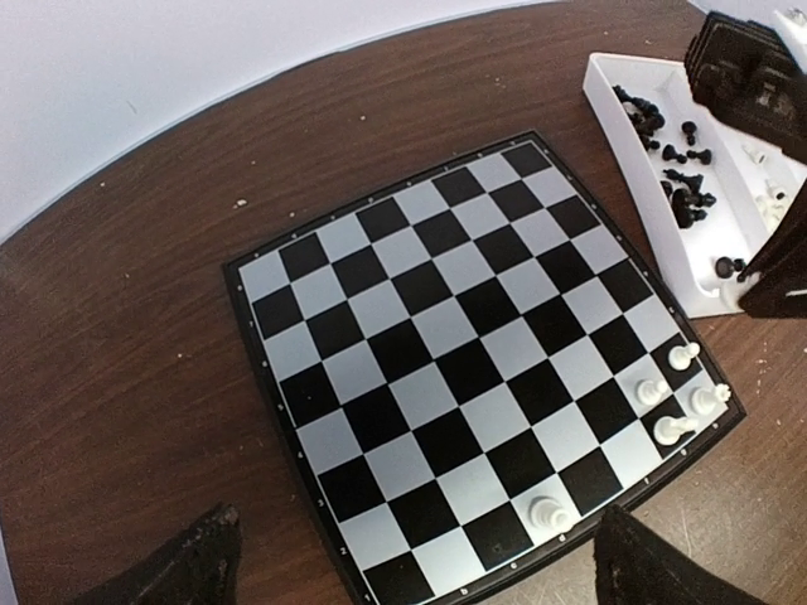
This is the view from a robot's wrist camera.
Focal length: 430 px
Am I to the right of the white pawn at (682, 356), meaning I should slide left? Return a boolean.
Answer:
False
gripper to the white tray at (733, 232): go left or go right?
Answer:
Right.
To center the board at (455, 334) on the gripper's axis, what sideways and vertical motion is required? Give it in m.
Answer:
0.022 metres to the right and 0.034 metres down.
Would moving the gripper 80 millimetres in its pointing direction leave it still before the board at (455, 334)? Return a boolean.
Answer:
True
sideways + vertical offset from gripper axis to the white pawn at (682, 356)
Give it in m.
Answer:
0.170 metres to the right and 0.035 metres down.
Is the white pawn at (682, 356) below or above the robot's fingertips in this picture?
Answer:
Above.
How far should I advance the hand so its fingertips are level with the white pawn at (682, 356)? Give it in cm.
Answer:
14.4 centimetres.
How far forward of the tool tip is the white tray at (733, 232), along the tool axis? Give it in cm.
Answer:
23.7 centimetres.
